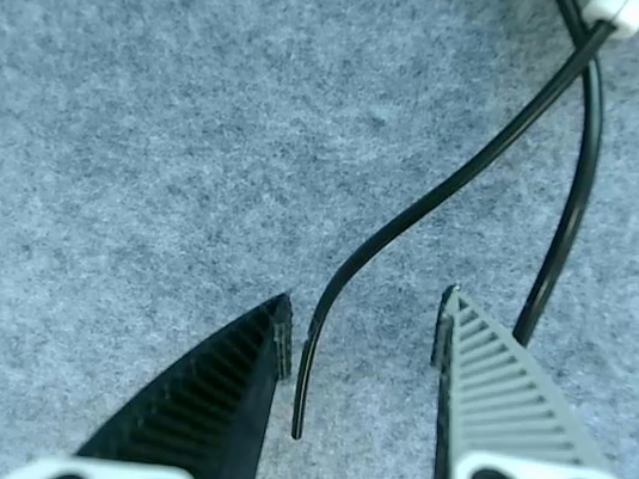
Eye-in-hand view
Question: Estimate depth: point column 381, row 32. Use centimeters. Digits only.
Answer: 12.4

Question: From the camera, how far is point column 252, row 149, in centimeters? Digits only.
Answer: 13.9

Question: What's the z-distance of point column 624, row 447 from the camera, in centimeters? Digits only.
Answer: 15.9

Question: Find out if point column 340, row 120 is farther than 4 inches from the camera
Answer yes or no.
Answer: yes

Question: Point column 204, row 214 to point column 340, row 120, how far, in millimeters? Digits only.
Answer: 45

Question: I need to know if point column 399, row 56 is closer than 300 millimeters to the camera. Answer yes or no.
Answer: yes

